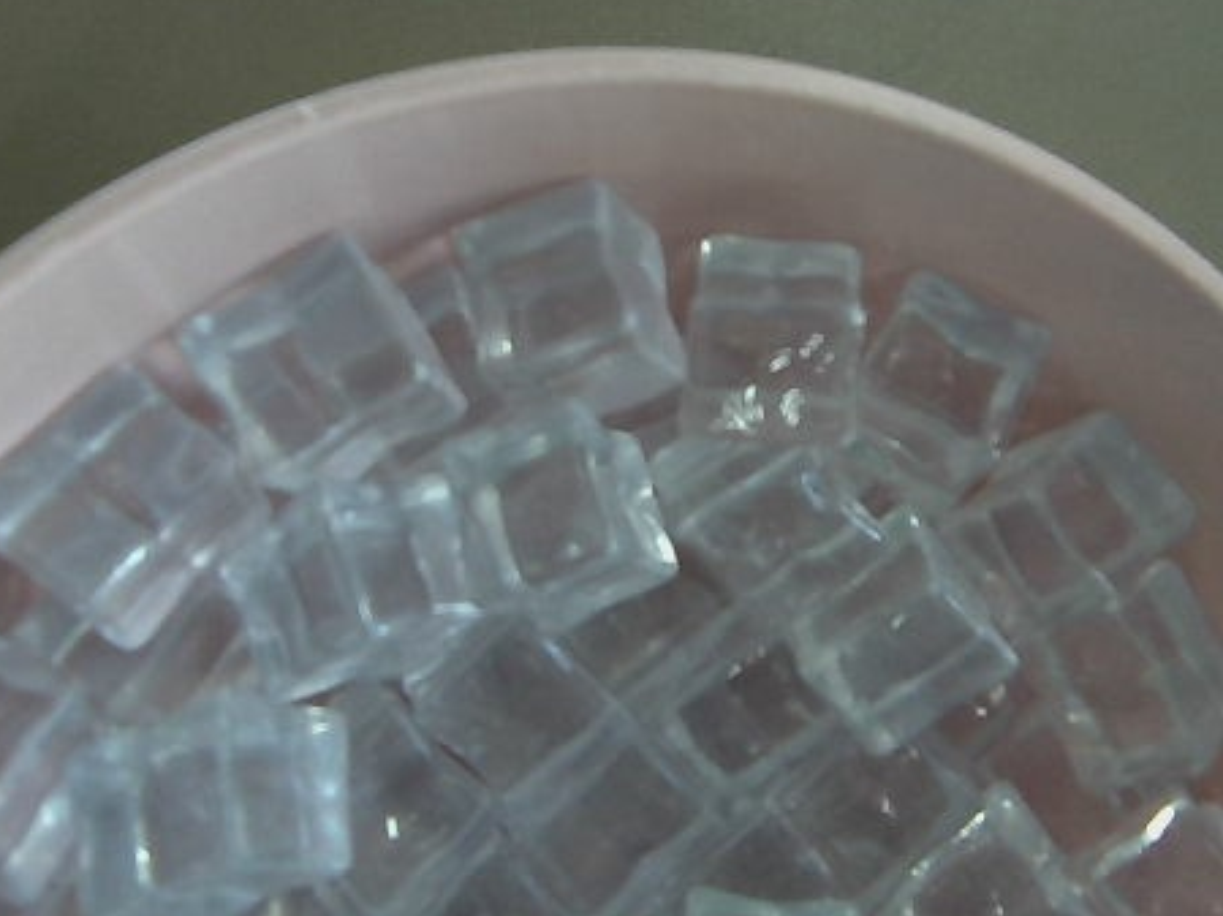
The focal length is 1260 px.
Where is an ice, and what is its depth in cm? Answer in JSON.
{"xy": [120, 501], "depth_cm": 14.5}
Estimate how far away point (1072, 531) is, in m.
0.17
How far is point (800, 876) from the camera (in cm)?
17.0
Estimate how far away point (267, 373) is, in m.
0.15
